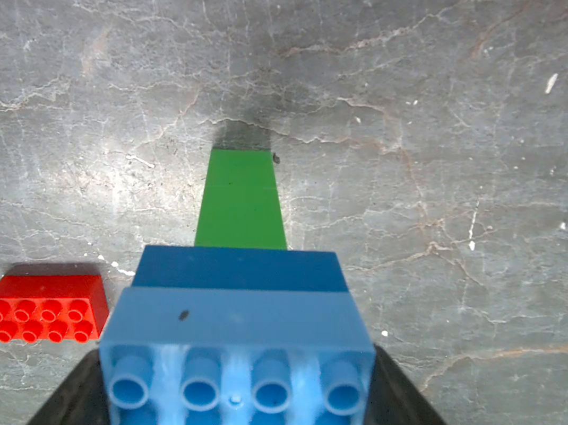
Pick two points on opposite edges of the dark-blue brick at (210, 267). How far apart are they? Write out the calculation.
Actual size ≈ 6.0 cm
Opposite edges: (138, 266), (341, 271)
Size in the image = √((341 − 138)² + (271 − 266)²) = 203 px
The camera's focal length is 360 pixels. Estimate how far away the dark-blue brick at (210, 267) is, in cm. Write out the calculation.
Distance from the camera = focal length × actual size / size in the image = 360 × 6.0 / 203 = 10.6 cm
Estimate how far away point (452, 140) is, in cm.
18.3
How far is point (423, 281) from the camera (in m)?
0.218
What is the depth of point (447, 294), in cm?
22.2
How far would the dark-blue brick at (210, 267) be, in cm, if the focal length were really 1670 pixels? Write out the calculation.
Distance from the camera = focal length × actual size / size in the image = 1670 × 6.0 / 203 = 49.4 cm
